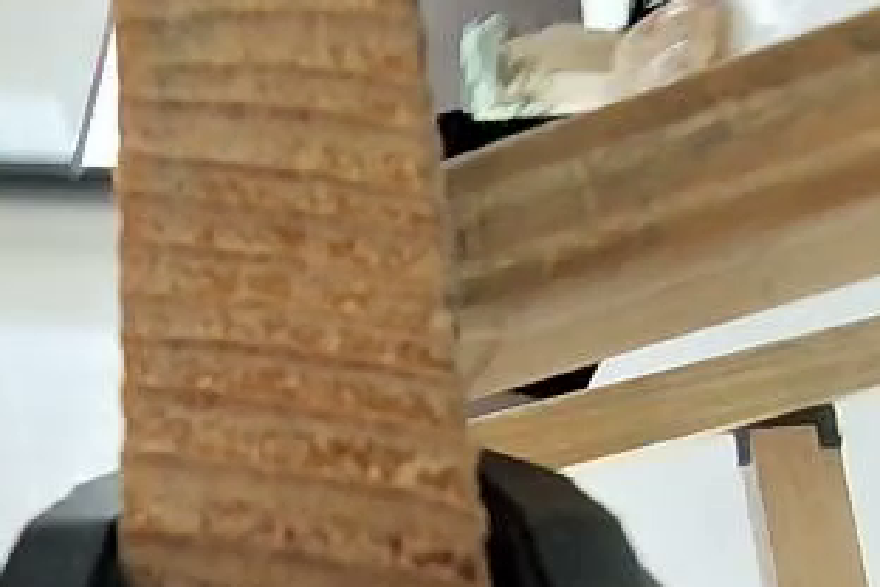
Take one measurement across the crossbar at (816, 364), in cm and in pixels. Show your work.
True size ≈ 1.5 cm
Opposite edges: (809, 333), (827, 405)
Size in the image = √((827 - 809)² + (405 - 333)²) = 74 px
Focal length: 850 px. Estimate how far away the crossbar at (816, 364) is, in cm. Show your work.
Distance from the camera = focal length × true size / size in the image = 850 × 1.5 / 74 = 17.2 cm
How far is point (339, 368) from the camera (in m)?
0.08
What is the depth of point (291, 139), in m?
0.09
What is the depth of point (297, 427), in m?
0.08
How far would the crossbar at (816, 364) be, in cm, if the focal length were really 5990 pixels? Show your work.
Distance from the camera = focal length × true size / size in the image = 5990 × 1.5 / 74 = 121.4 cm
